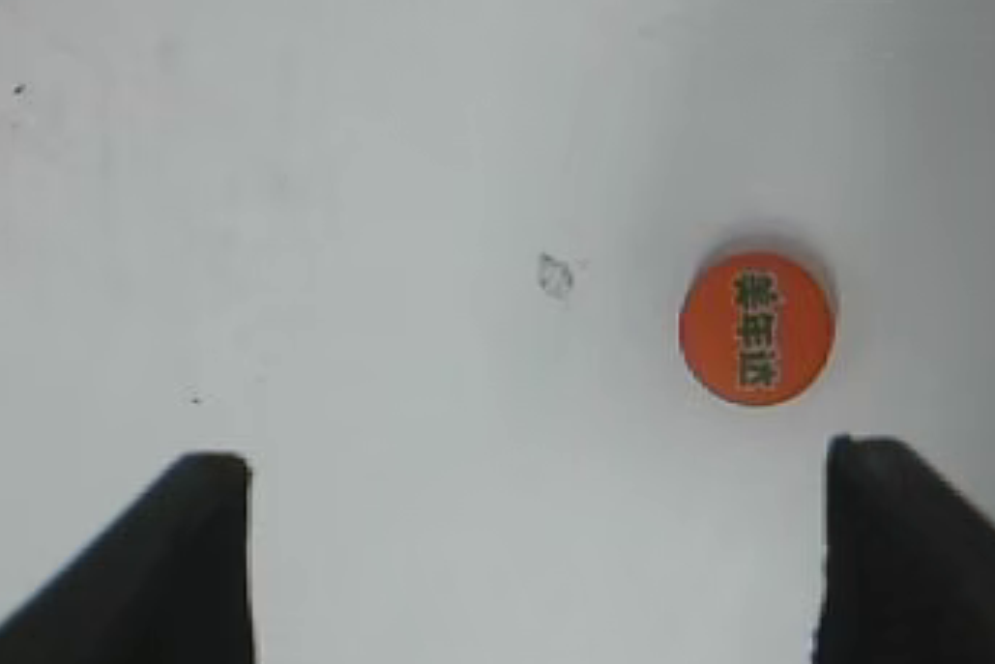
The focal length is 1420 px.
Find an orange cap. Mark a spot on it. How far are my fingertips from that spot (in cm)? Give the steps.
Where the fingertips would meet: pixel (538, 559), depth ≈ 12.1 cm
Orange cap: pixel (761, 314), depth ≈ 25.9 cm
Ahead = object depth − fingertip depth = 25.9 − 12.1 = 13.8 cm
Right of the fingertips ≈ 3.9 cm
Down from the fingertips ≈ -1.6 cm
Straight-line distance = √(ahead² + right² + down²) = √(13.8² + 3.9² + (-1.6)²) = 14.4 cm
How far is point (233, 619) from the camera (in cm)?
11.1
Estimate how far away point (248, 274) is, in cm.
29.1
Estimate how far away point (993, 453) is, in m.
0.264
